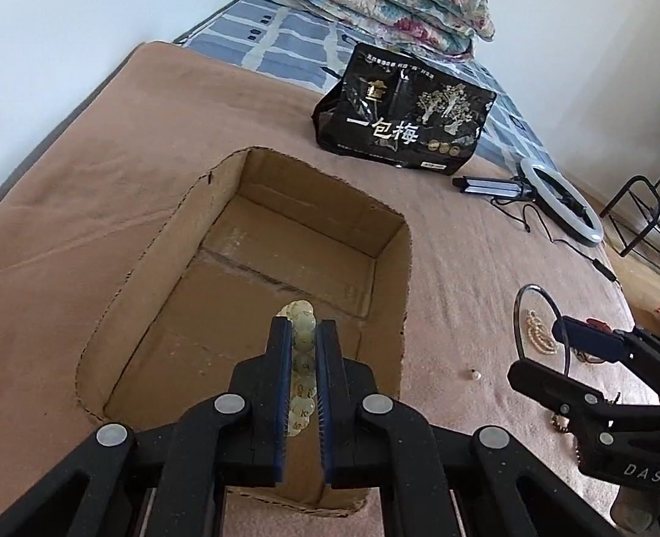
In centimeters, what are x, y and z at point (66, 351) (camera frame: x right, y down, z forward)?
(-17.9, 6.2, 21.2)

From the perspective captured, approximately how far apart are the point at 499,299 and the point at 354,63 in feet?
1.075

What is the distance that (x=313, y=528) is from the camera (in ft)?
0.696

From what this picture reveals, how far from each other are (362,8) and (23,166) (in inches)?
39.89

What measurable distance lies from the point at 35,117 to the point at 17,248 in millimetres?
156

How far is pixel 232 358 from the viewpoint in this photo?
26.1 cm

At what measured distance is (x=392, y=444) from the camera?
0.229 ft

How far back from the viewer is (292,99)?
51.5 centimetres

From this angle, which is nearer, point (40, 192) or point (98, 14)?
point (40, 192)

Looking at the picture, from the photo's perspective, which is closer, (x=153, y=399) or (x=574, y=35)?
(x=153, y=399)

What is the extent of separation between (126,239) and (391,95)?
350 mm

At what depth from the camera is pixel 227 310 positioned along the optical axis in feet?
0.925

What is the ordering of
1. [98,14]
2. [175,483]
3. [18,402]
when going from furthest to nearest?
[98,14] > [18,402] > [175,483]

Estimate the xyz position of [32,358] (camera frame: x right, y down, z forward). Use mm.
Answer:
(-201, 68, 196)

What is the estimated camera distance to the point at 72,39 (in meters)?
0.282

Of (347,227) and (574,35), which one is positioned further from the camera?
(574,35)

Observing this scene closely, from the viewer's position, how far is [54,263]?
9.49 inches

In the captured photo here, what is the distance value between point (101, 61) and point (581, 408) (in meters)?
0.566

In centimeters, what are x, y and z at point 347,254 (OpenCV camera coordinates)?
(1.7, -1.3, 36.5)

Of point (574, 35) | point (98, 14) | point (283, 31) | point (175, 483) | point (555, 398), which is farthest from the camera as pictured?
point (574, 35)

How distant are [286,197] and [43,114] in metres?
0.281

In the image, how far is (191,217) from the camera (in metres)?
0.271

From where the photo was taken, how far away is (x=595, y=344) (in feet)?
0.658
